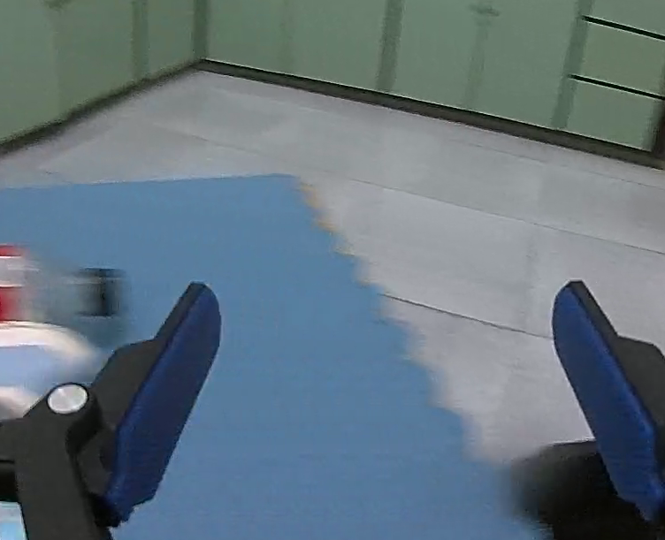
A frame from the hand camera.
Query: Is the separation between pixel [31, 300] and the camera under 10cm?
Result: Nope.
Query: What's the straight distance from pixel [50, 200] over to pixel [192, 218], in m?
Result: 0.136m.
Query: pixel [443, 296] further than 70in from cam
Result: Nope.
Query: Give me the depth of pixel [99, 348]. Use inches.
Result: 11.8in.
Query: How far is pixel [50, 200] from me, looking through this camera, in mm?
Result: 429mm.
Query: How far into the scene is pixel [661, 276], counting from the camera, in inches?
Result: 49.8in.
